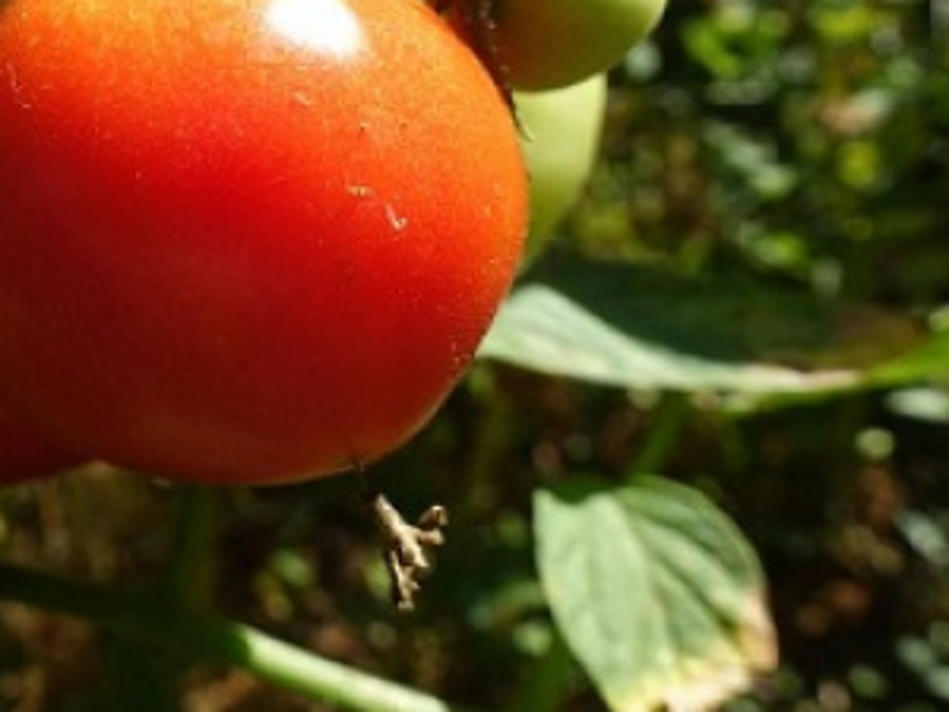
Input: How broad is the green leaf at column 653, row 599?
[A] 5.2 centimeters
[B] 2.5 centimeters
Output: B
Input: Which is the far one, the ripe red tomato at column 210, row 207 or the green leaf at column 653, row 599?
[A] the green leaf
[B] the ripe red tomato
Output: A
